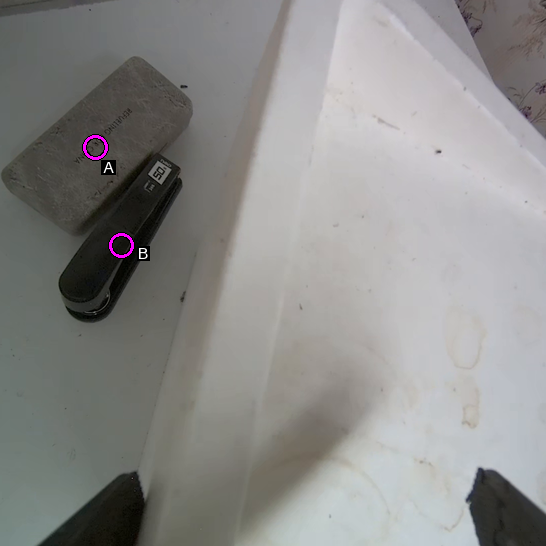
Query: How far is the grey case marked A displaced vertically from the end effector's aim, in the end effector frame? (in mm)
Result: 65 millimetres up.
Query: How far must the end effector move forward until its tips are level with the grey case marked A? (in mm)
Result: 251 millimetres.
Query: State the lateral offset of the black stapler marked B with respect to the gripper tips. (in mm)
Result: 150 millimetres to the left.
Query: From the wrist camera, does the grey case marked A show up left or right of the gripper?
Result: Left.
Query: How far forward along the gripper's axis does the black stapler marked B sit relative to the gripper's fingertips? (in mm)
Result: 195 millimetres.
